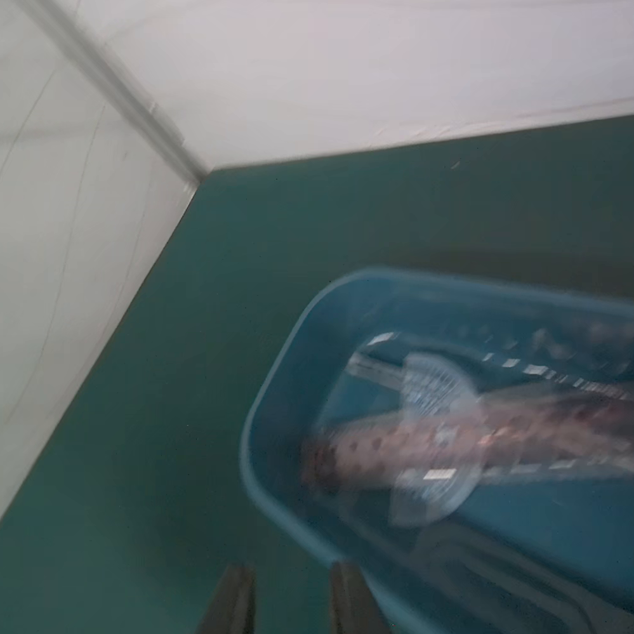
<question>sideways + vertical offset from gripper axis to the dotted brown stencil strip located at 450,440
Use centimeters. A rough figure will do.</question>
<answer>11 cm right, 8 cm down.</answer>
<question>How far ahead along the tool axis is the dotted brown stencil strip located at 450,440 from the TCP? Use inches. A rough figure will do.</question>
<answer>6 in.</answer>
